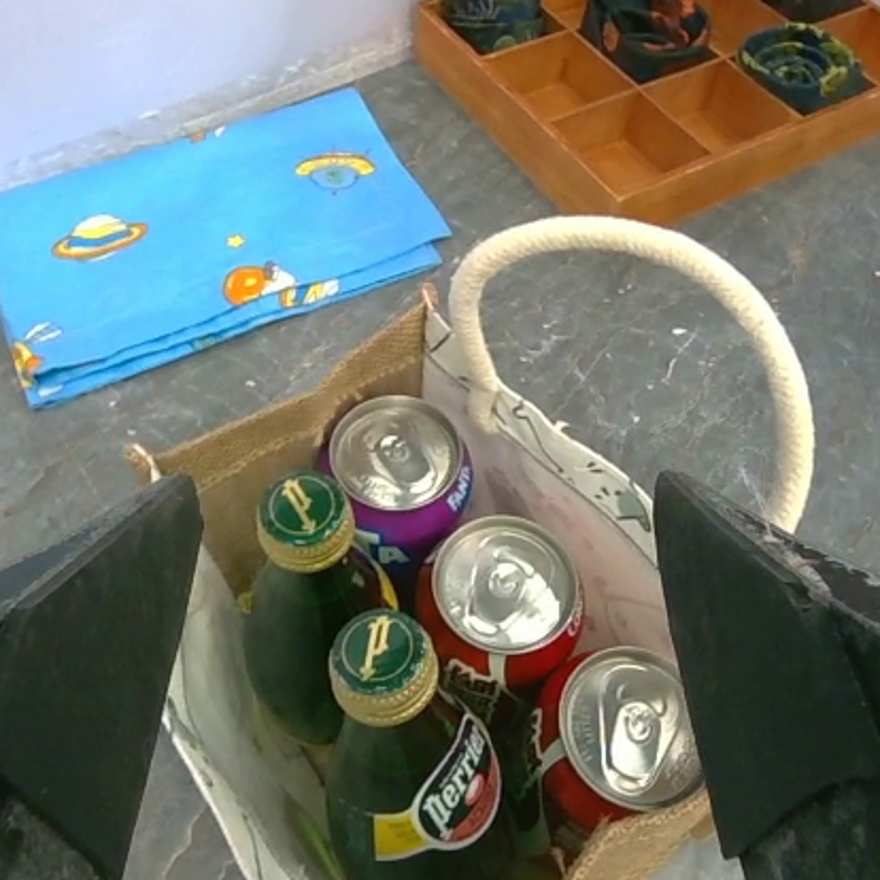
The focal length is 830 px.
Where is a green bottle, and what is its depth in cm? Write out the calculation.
Pixel: (419, 825)
Edges: (334, 752), (494, 752)
Size in pixels = 494 - 334 = 160 px
Physical size: about 5.1 cm
Depth = focal length * physical size / size in pixels = 830 * 5.1 / 160 = 26.5 cm
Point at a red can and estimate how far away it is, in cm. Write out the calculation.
Pixel: (500, 596)
Edges: (433, 556), (559, 664)
Size in pixels = sqrt((559 - 433)^2 + (664 - 556)^2) = 166 px
Physical size: about 5.9 cm
Depth = focal length * physical size / size in pixels = 830 * 5.9 / 166 = 29.5 cm
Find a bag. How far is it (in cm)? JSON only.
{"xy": [260, 783], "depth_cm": 31.0}
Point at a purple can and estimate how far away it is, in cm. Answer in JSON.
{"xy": [396, 453], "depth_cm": 33.5}
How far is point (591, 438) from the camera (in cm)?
47.8
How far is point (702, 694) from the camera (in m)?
0.122
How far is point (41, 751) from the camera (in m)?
0.089
